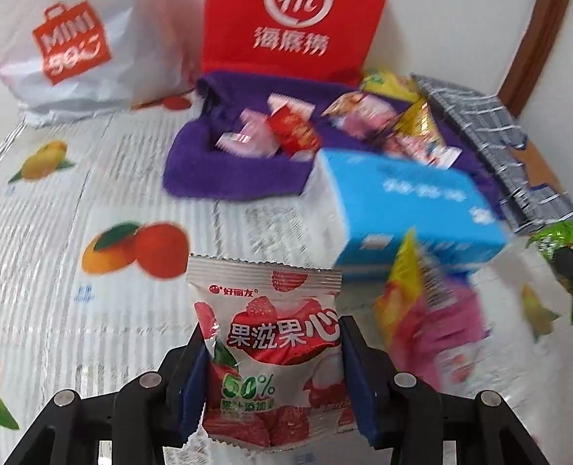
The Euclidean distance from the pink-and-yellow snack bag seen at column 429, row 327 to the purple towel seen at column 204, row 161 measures 7.6 inches.
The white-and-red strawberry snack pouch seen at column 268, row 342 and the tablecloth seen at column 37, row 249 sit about 8.3 inches from each other.
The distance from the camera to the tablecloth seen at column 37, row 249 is 7.0 inches.
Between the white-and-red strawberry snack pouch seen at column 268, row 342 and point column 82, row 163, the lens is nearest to the white-and-red strawberry snack pouch seen at column 268, row 342.
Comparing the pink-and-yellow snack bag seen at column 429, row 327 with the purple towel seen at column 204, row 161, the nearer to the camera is the pink-and-yellow snack bag.
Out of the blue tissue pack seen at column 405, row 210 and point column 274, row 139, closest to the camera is the blue tissue pack seen at column 405, row 210.
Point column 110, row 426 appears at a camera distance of 2.3 inches.
